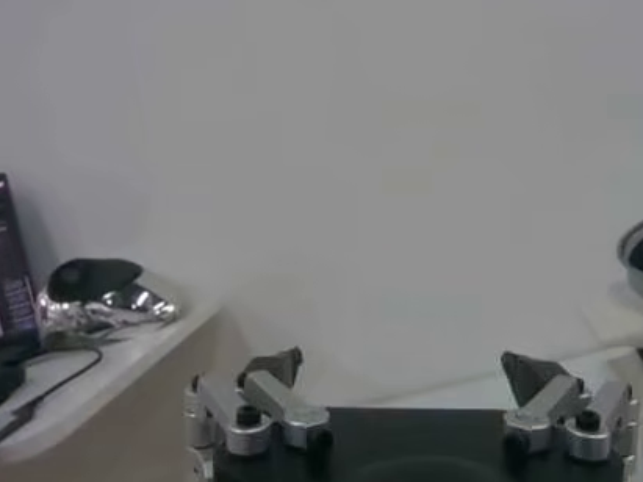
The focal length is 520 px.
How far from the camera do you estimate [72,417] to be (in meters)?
0.472

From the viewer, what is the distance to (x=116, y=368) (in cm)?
56.6

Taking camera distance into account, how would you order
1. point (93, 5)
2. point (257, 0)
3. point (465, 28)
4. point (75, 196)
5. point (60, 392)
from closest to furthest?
point (60, 392) < point (465, 28) < point (257, 0) < point (93, 5) < point (75, 196)

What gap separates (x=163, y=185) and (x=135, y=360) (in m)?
0.270

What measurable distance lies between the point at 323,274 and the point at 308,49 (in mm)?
300

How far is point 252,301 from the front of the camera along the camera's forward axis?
75.4 cm

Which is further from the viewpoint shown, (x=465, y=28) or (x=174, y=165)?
(x=174, y=165)

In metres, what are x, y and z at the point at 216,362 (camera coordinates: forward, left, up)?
(0.787, 0.152, -0.179)

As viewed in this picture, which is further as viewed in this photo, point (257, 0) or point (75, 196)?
point (75, 196)

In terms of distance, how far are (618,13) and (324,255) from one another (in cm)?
48.0

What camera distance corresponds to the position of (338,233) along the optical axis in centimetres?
70.6

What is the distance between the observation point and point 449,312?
693 millimetres

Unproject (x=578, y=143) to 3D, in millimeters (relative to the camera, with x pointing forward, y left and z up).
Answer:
(612, -323, 123)

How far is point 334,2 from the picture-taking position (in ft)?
2.144

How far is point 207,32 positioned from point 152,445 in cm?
62.2

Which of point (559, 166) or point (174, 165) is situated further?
point (174, 165)

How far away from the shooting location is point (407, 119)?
65.7cm

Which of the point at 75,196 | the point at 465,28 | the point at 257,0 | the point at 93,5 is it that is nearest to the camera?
the point at 465,28

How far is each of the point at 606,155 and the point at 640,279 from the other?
359mm

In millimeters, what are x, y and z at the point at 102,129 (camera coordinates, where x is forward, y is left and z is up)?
(754, 302, 156)

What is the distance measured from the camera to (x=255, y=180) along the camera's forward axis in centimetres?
71.8

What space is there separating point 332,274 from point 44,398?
0.355 m

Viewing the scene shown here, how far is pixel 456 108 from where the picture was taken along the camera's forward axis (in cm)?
64.0
